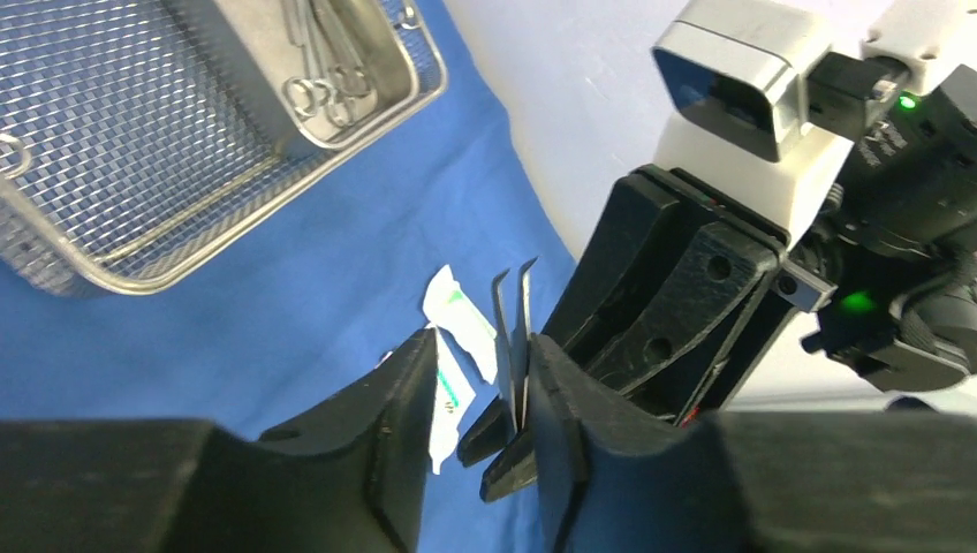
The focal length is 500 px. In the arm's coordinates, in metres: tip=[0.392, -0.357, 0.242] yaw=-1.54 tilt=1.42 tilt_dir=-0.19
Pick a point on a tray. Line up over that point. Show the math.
Tray: at (157, 175)
Where the gripper would land: (151, 412)
Offset right in the image ≈ -0.035 m
Offset up in the image ≈ 0.129 m
Image right, in the arm's axes = (cos(yaw), sin(yaw)) = (cos(-1.54), sin(-1.54)) = (0.031, -1.000)
Image up, in the arm's axes = (-sin(yaw), cos(yaw)) = (1.000, 0.031)
Move = offset right × image right + offset up × image up = -0.035 × (0.031, -1.000) + 0.129 × (1.000, 0.031) = (0.128, 0.039) m
Target = tip + move = (0.392, -0.357) + (0.128, 0.039) = (0.520, -0.318) m
Length of the move = √(0.128² + 0.039²) = 0.134 m
Already lined up (within 0.02 m)? 0.134 ≥ 0.02, so no
